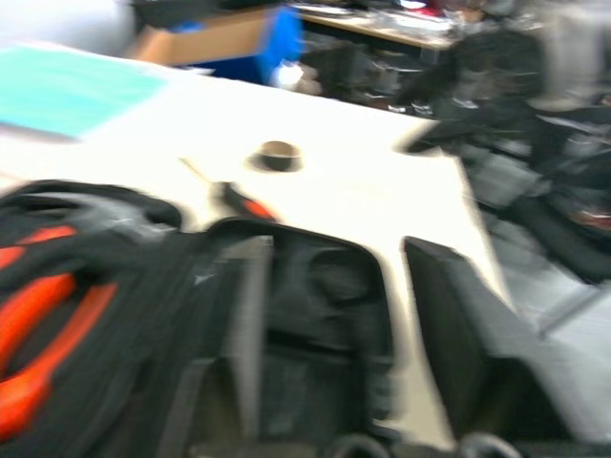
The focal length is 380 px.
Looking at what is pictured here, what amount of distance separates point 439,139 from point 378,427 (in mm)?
201

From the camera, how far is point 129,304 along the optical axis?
0.653 ft

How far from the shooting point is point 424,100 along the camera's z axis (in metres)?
0.33

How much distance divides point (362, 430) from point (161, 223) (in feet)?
0.62

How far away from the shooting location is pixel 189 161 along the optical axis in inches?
15.96

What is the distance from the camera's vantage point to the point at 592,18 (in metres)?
0.23

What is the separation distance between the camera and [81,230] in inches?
9.46

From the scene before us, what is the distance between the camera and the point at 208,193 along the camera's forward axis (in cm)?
36.2

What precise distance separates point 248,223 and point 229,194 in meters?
0.07

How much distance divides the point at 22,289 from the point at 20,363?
0.141 feet

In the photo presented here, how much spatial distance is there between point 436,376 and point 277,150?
16.07 inches

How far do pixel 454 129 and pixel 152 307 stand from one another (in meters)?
0.23

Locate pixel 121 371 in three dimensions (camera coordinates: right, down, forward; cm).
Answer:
(-8.3, 6.4, 16.8)

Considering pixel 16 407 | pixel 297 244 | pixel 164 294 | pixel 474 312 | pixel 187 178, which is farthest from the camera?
pixel 187 178

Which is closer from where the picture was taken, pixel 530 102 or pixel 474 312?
pixel 474 312

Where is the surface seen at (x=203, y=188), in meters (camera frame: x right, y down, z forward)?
(-0.099, -0.041, 0.367)

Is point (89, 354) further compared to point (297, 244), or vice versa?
point (297, 244)

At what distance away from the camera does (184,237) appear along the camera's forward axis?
10.06 inches

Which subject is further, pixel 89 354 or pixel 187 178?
pixel 187 178

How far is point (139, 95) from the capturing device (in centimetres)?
52.8

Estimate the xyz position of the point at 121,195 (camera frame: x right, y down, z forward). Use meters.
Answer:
(-0.137, -0.026, 0.281)

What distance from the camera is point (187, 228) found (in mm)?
278

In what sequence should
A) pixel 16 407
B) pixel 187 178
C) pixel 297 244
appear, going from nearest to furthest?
pixel 16 407, pixel 297 244, pixel 187 178
